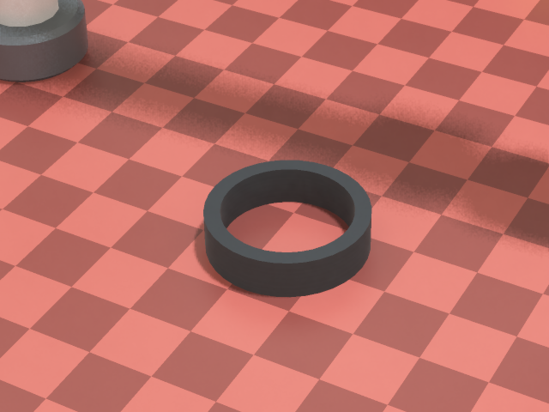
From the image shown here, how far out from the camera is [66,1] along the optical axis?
988 millimetres

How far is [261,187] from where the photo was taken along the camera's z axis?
2.803 feet

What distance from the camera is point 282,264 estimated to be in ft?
2.571

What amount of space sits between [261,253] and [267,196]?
7.7 centimetres

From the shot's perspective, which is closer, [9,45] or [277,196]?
[277,196]

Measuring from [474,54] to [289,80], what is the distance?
0.129m

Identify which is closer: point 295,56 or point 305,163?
point 305,163

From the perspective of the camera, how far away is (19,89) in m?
0.966

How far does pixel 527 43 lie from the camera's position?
100.2 centimetres

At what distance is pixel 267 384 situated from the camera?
2.443 ft

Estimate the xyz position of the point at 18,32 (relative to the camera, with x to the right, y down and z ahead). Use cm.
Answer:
(-16.8, -11.4, 95.7)

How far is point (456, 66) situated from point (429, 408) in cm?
32.1

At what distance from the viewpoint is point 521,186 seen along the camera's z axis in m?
0.873

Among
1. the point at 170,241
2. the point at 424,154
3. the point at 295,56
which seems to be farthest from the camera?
the point at 295,56

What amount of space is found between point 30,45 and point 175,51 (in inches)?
4.08

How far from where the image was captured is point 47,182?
884mm

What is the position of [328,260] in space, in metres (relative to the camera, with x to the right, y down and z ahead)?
(0.029, 0.029, 0.788)

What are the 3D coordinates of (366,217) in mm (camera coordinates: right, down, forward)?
(51, 6, 813)

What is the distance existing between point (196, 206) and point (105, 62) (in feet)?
0.577

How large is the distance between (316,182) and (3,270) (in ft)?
0.613

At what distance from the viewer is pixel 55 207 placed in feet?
2.837

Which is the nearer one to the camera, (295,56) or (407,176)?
(407,176)

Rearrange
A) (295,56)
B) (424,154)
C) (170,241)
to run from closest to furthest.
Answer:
1. (170,241)
2. (424,154)
3. (295,56)
